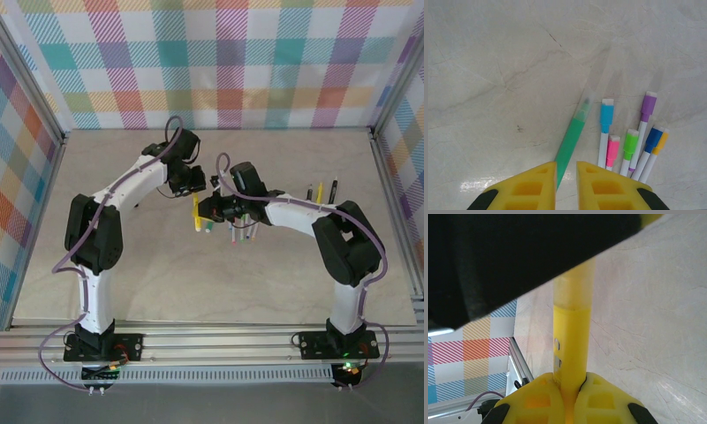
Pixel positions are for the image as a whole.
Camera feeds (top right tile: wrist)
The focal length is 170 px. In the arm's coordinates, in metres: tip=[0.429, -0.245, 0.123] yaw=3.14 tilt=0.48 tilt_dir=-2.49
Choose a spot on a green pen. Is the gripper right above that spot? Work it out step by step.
Green pen: at (572, 140)
Spot straight below the gripper: (530, 124)
Error right in the image ≈ 0.043 m
Error up in the image ≈ -0.020 m
Image right, in the arm's axes = (cos(yaw), sin(yaw)) = (cos(3.14), sin(3.14)) = (-1.000, 0.002)
Image up, in the arm's axes = (-sin(yaw), cos(yaw)) = (-0.002, -1.000)
Move = error right × image right + error up × image up = 0.043 × (-1.000, 0.002) + (-0.020) × (-0.002, -1.000) = (-0.043, 0.020) m
Goal = tip + move = (0.429, -0.245) + (-0.043, 0.020) = (0.386, -0.225) m
Distance to move = √((-0.043)² + 0.020²) = 0.047 m
Lined up (within 0.02 m)? 0.047 ≥ 0.02, so no
